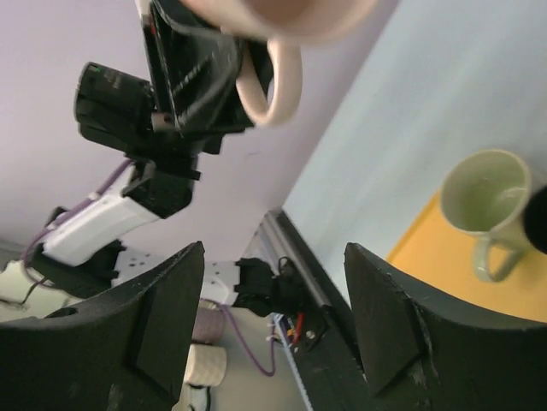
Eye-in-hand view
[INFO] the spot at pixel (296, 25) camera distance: 13 centimeters
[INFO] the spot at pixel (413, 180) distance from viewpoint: 52 centimeters
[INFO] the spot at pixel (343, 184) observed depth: 67 centimeters
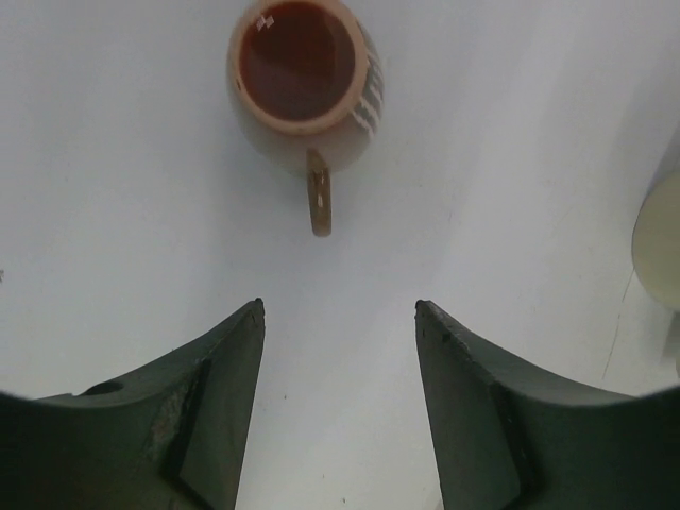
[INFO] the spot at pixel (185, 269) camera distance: 22 centimeters
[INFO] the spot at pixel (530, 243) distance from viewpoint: 22 centimeters
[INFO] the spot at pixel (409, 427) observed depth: 24 centimeters
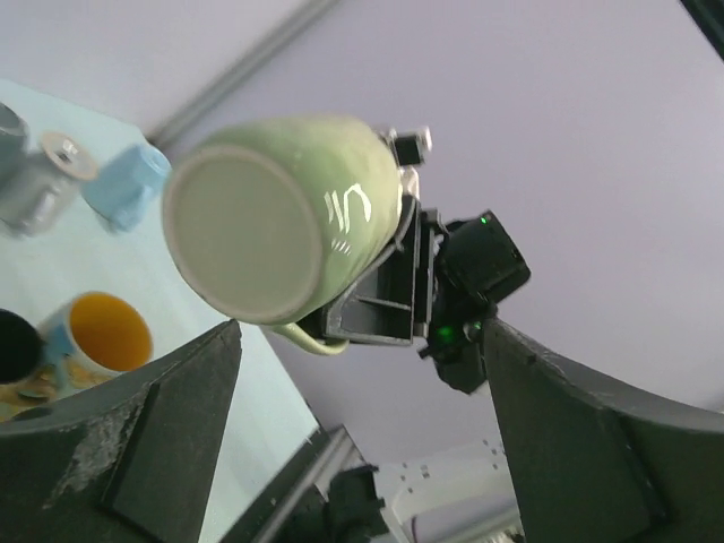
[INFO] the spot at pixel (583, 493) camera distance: 8 centimeters
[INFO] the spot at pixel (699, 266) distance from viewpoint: 76 centimeters
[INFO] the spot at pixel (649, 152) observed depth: 76 centimeters
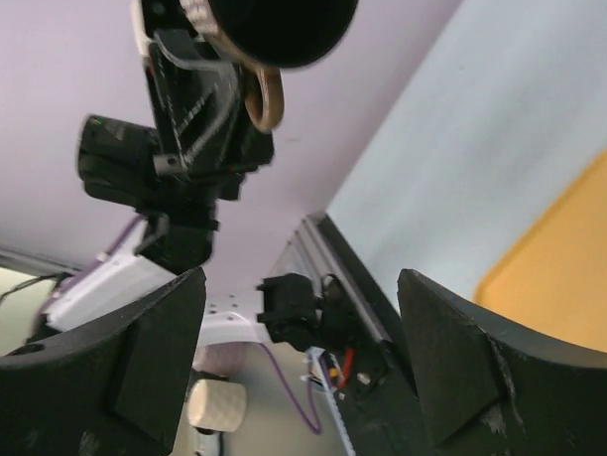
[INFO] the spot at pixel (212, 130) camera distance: 23 centimeters
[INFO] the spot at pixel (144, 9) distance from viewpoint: 28 centimeters
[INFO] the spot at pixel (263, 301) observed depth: 51 centimeters
